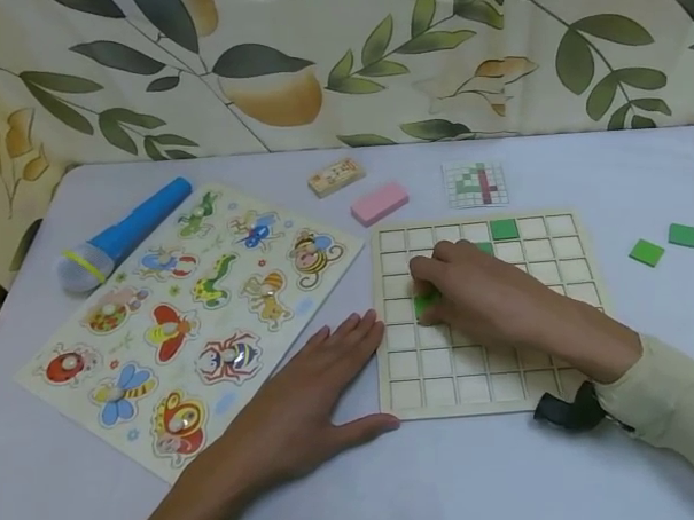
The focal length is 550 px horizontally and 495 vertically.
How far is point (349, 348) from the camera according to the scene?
0.508 metres

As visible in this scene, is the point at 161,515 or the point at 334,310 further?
the point at 334,310

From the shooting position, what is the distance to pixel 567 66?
53.1 cm

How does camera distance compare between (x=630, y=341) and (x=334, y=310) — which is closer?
(x=630, y=341)

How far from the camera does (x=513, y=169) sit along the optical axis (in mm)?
604

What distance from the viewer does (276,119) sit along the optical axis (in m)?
0.633

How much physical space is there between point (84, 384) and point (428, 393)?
32.2 centimetres

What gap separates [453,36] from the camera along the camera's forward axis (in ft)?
1.670

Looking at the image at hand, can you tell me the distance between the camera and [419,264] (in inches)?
19.42

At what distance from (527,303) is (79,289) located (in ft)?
1.487

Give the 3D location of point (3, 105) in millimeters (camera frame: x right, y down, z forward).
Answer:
(-369, -187, 613)

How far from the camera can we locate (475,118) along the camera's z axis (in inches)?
24.07

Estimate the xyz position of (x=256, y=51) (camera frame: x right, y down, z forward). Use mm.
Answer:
(-89, -229, 535)

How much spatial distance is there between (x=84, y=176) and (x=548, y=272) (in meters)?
0.570

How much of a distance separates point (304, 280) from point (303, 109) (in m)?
0.215

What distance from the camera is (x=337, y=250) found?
1.925 ft

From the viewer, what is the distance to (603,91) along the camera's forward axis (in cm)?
56.2

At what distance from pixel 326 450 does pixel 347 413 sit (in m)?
0.038

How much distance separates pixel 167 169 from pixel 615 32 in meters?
0.533

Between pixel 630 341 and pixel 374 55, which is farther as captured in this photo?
pixel 374 55

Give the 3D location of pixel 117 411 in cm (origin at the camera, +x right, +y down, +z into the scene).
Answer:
(-20.6, 15.0, 53.0)
